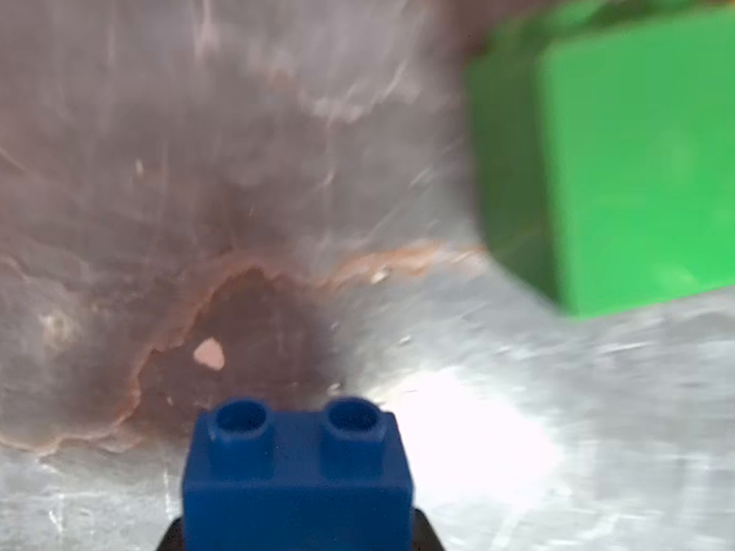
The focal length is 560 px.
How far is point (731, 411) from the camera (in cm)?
12.6
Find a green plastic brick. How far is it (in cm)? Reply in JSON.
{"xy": [612, 93], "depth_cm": 7.8}
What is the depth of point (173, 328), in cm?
11.5
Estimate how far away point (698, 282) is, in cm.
8.4
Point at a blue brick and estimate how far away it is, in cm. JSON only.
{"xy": [297, 483], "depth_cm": 7.4}
